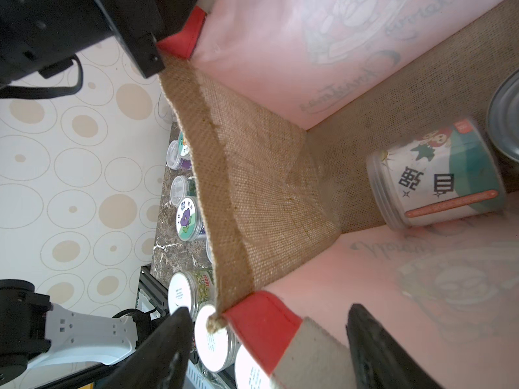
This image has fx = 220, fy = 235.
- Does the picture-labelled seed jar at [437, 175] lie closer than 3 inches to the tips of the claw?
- no
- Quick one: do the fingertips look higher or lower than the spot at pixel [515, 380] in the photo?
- higher
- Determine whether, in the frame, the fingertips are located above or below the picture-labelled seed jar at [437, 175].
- below
